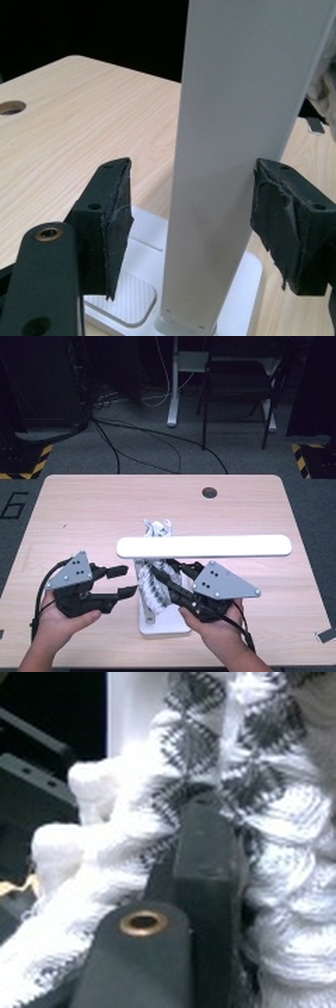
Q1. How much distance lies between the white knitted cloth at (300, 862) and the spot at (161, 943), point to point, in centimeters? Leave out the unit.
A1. 2.5

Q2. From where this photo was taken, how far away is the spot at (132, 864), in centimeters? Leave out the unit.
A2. 9.0

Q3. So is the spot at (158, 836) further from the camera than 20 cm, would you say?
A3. no

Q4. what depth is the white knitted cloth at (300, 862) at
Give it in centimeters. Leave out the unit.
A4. 7.7

